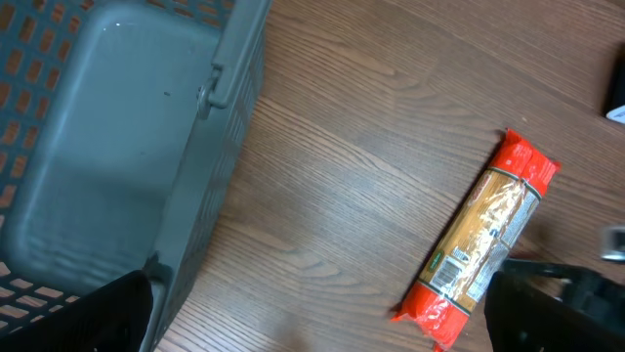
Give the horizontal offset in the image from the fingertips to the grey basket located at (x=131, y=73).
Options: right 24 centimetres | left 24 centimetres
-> left 24 centimetres
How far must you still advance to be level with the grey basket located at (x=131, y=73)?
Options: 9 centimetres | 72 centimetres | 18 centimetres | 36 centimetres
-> 36 centimetres
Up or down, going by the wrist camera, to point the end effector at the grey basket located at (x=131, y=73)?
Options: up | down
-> up
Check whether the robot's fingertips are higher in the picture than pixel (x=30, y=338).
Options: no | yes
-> yes
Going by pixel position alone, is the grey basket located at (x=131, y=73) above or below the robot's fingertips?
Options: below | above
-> above
